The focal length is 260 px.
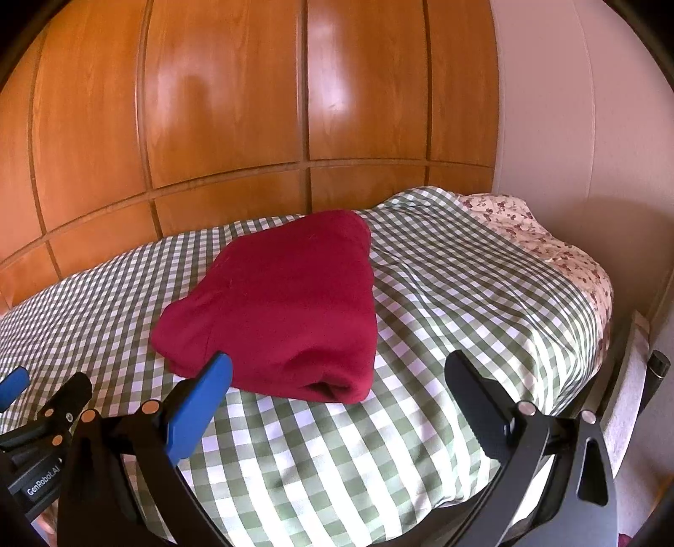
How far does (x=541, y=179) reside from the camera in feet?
2.13

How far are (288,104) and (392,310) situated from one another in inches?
20.51

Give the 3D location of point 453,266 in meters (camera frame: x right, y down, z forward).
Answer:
(0.210, -0.032, 0.430)

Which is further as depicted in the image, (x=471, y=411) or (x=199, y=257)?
(x=199, y=257)

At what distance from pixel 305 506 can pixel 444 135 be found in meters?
0.91

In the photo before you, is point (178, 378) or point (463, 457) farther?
point (178, 378)

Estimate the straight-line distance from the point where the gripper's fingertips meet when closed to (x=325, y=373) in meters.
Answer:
0.06

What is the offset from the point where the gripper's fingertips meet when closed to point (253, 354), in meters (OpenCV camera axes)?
(-0.063, 0.016, 0.057)

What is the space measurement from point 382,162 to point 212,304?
2.012 feet

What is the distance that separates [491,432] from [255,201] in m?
0.63

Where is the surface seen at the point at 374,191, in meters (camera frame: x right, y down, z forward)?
(0.111, -0.263, 0.698)

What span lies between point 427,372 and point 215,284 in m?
0.23

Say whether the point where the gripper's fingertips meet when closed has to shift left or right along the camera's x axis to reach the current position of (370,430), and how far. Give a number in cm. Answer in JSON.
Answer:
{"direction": "right", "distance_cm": 2.8}

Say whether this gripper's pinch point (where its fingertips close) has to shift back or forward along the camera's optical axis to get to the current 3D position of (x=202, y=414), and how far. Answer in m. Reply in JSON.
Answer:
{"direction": "back", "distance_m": 0.052}

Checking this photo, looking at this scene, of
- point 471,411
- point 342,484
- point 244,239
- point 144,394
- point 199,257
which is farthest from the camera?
point 199,257

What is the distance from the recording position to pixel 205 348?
19.0 centimetres

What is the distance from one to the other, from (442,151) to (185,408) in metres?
0.88

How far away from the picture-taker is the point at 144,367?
0.23m

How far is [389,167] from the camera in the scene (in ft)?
2.21

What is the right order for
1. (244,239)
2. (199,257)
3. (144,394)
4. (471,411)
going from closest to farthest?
(471,411) < (144,394) < (244,239) < (199,257)

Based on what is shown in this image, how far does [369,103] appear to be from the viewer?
555 millimetres

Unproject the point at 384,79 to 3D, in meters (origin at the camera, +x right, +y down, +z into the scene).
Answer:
(0.132, -0.548, 0.528)

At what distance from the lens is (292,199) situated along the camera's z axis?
0.63m

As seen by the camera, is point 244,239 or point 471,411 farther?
point 244,239

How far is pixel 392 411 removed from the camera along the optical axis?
20.0cm

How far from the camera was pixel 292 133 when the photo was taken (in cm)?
53.8

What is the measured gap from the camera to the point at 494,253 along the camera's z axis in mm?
464
